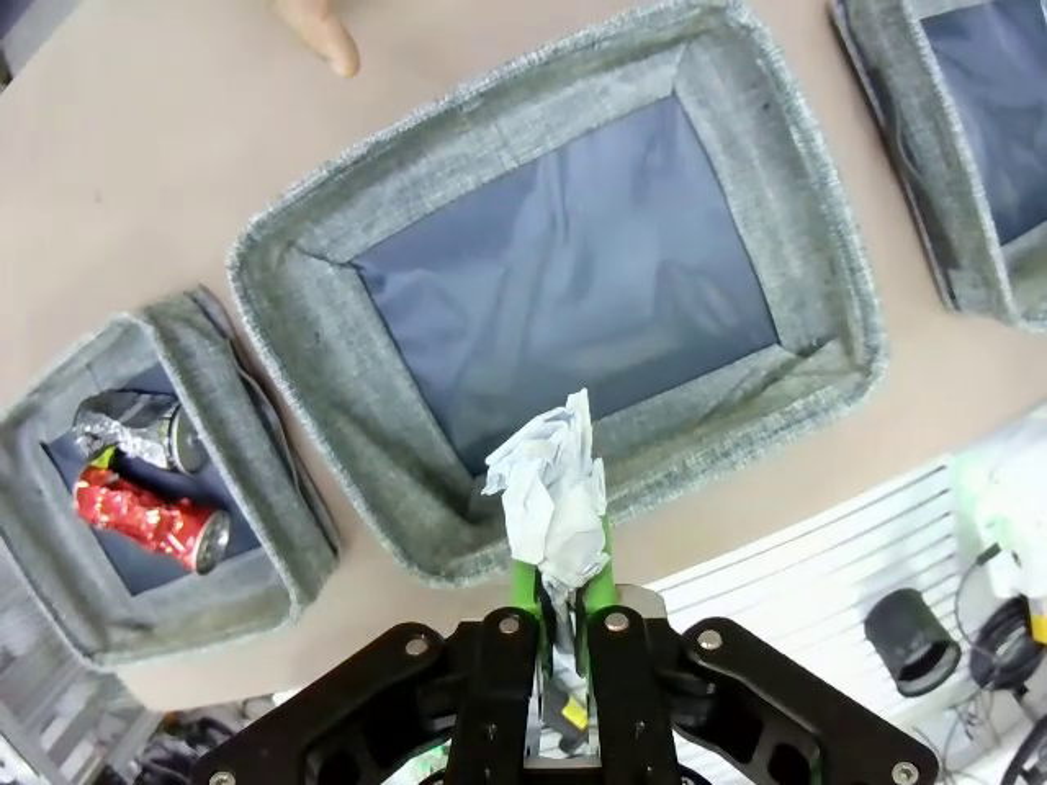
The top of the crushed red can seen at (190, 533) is 5.4 cm above the tabletop.
